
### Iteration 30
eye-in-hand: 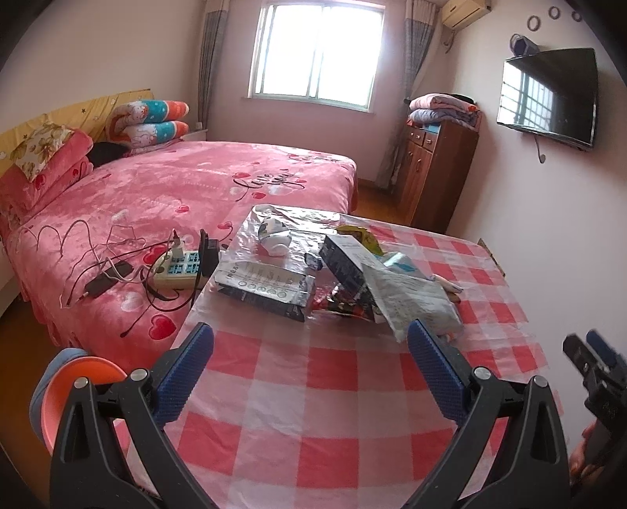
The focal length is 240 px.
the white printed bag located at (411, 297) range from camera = 23 centimetres
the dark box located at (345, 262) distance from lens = 30 centimetres
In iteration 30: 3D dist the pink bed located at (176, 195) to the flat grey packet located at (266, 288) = 73 centimetres

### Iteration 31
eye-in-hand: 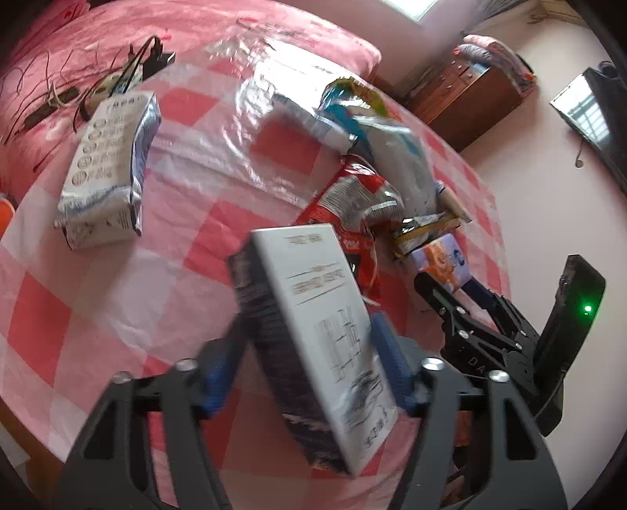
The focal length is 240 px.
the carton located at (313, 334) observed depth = 9 centimetres
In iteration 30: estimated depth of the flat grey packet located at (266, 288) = 31 centimetres

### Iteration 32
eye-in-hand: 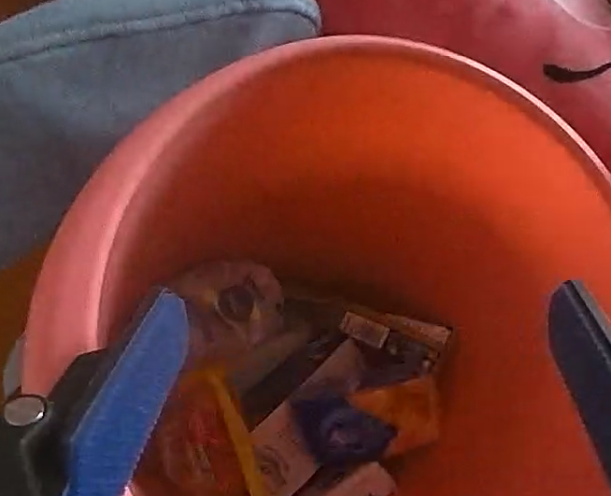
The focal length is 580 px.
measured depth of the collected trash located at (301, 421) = 32 centimetres
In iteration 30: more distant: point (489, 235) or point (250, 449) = Point (489, 235)
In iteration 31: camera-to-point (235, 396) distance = 11 centimetres
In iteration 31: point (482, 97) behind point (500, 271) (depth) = 61 centimetres
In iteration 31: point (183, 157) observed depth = 15 centimetres
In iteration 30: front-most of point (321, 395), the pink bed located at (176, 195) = Point (321, 395)
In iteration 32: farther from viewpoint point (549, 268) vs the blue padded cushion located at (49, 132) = Point (549, 268)
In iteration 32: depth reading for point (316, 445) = 31 centimetres
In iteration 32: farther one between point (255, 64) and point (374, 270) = Point (374, 270)
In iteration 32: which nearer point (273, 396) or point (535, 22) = Point (535, 22)
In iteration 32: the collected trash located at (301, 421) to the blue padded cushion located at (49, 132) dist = 21 centimetres
